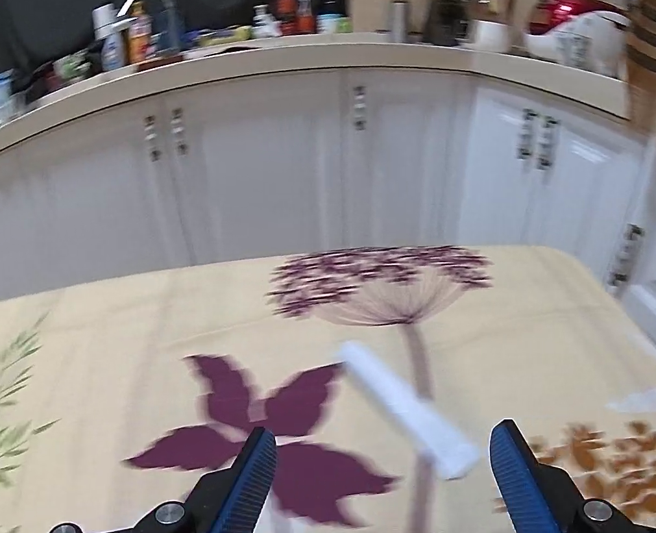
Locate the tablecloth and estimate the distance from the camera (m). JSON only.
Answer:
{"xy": [85, 351], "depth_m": 0.252}

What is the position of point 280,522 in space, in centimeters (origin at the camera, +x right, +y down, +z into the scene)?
(-2.4, 10.9, 14.7)

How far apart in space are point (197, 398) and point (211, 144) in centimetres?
83.9

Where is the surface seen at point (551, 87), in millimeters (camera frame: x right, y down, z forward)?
(415, -372, 637)

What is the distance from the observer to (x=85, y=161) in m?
0.86

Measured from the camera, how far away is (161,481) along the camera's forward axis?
165 mm

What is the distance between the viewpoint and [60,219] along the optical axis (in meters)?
0.92

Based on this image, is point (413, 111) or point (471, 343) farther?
point (413, 111)

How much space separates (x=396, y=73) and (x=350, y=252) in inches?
30.34

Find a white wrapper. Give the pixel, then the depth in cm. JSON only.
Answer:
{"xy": [410, 409], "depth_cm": 18.8}

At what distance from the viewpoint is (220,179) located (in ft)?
3.23

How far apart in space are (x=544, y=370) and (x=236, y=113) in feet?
2.93

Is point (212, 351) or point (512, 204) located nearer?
point (212, 351)

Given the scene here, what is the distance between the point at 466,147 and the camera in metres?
1.05

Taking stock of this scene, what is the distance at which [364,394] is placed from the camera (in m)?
0.21

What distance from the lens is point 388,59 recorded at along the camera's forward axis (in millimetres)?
876

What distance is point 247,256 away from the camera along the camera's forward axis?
111.2 centimetres

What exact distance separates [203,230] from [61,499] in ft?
3.08

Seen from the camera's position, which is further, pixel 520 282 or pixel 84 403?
pixel 520 282
